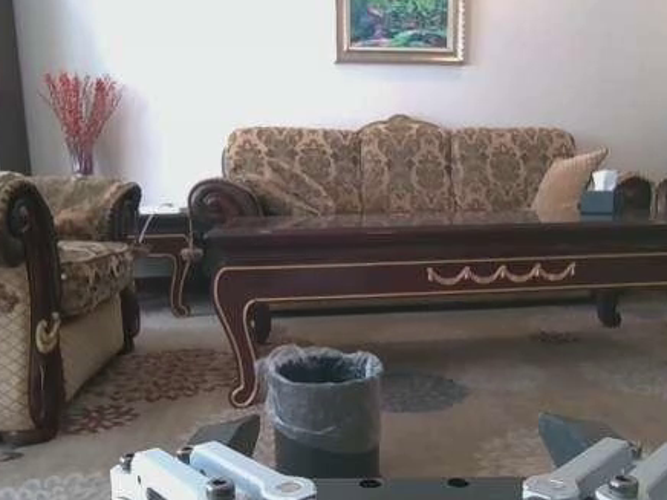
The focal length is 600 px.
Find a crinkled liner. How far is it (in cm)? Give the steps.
Pixel: (322, 390)
Edges: (267, 397), (380, 400)
Size in pixels = √((380 - 267)² + (400 - 397)²) = 113 px
Real size ≈ 21.2 cm
Distance from the camera = focal length × real size / size in pixels = 600 × 21.2 / 113 = 112.6 cm
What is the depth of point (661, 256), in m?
1.744
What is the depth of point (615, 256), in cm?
172.6
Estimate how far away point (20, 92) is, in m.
3.212
